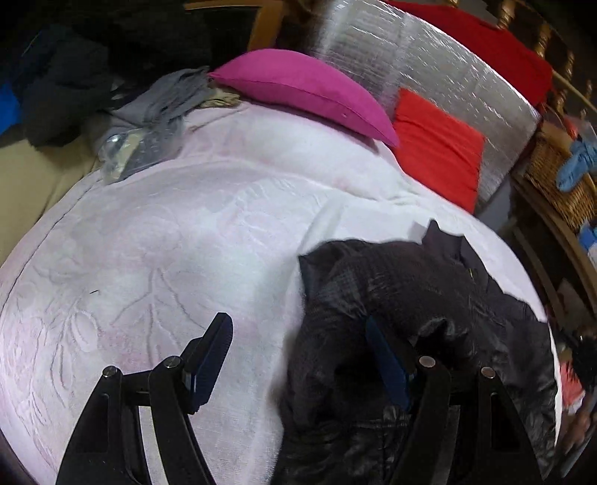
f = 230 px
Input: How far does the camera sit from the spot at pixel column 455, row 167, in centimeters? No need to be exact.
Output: 60 cm
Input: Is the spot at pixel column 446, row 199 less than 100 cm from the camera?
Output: Yep
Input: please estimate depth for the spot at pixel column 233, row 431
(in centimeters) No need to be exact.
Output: 12 cm
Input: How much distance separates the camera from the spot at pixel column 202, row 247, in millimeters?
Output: 229 mm
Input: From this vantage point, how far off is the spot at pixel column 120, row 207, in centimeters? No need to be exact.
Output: 24 cm
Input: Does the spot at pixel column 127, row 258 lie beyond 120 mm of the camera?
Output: Yep
